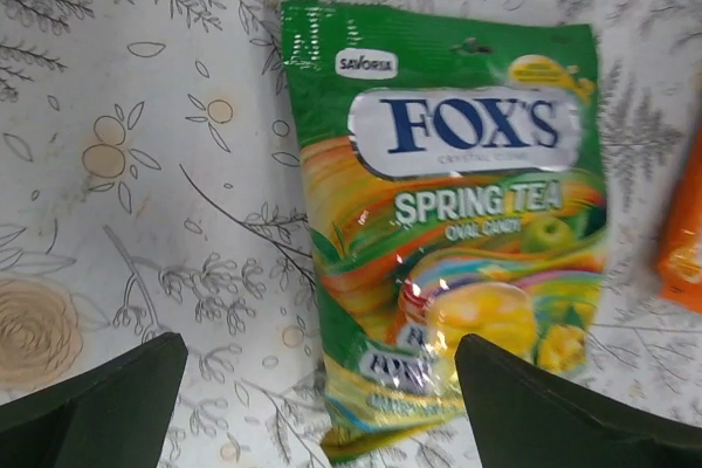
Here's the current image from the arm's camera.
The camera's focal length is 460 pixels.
Would the green-yellow Spring Tea pouch at (448, 129) remain out ahead of the end effector after it moves 10 centimeters forward?
(1) No (2) Yes
Answer:
1
So if I just push forward from here, do I pass within 3 centimeters of the green-yellow Spring Tea pouch at (448, 129)?
(1) Yes (2) No
Answer:
2
